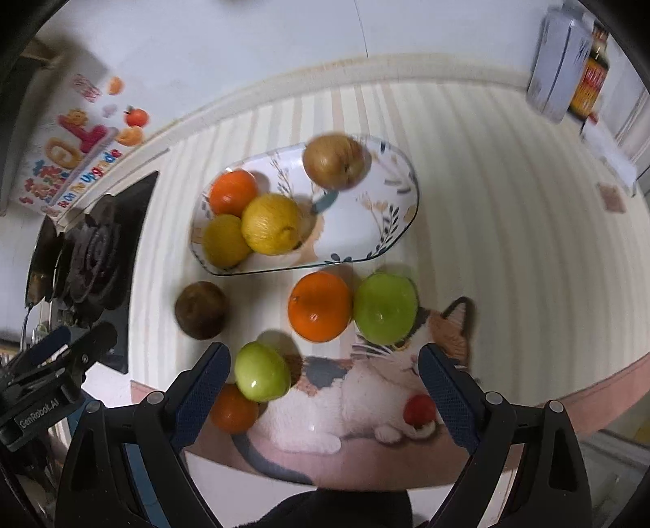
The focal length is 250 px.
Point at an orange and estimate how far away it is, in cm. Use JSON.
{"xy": [319, 310], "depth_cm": 20.0}
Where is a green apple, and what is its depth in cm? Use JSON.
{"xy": [384, 297], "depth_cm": 19.3}
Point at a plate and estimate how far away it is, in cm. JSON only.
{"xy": [380, 208], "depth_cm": 25.3}
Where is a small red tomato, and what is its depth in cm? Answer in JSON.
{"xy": [421, 407], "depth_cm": 18.9}
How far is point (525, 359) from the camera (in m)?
0.184
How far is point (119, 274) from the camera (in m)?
0.361
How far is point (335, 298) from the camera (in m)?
0.203
